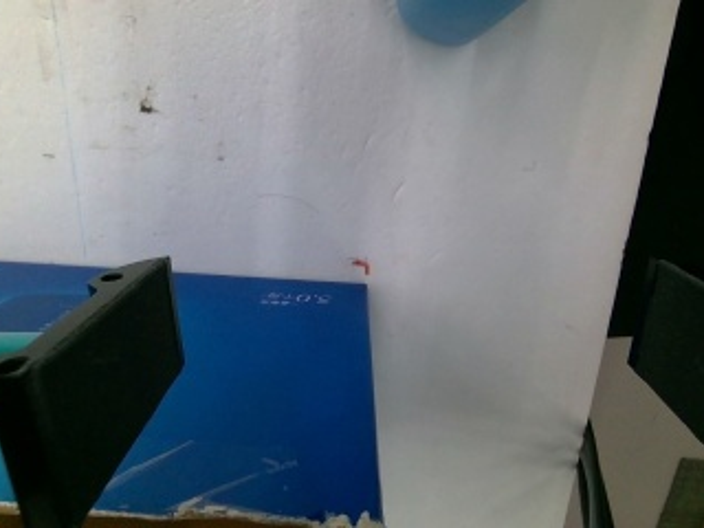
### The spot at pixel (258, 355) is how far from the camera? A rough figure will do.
about 181 millimetres

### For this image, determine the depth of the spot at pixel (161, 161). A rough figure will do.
about 247 millimetres

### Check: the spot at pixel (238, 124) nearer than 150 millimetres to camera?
no

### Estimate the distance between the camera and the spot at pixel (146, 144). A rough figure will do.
about 244 millimetres

